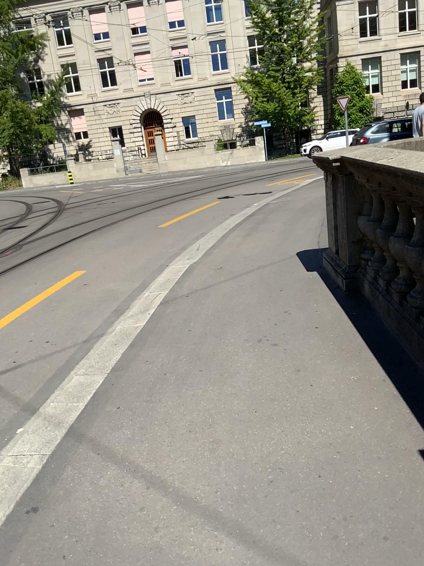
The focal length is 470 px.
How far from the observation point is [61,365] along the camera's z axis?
3467 millimetres

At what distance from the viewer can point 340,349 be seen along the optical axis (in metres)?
2.89

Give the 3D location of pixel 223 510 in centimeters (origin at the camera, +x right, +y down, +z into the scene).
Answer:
(4, 86, 177)

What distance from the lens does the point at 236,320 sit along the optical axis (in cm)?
351

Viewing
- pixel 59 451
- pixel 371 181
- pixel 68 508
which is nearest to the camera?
pixel 68 508

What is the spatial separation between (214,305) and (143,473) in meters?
1.95

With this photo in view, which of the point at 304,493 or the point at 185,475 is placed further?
the point at 185,475

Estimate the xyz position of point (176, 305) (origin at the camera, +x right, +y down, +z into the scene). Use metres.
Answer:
(-0.31, 0.20, 3.97)

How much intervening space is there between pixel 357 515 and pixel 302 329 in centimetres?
165

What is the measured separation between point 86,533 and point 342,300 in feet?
8.33

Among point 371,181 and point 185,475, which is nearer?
point 185,475

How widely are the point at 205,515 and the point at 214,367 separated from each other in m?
1.17

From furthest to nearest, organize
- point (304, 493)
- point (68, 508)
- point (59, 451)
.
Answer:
1. point (59, 451)
2. point (68, 508)
3. point (304, 493)

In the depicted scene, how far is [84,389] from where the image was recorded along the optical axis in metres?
2.83

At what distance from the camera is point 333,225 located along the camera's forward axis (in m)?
3.87

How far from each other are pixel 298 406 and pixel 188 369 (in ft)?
2.65

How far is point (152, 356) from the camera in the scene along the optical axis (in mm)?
3133

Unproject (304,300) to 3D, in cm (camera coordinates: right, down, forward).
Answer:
(73, 15, 374)

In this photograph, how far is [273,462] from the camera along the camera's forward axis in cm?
198

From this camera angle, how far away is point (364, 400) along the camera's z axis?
7.58ft

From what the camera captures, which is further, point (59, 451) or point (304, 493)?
point (59, 451)

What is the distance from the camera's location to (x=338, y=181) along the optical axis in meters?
3.60

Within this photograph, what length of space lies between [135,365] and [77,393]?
16.2 inches
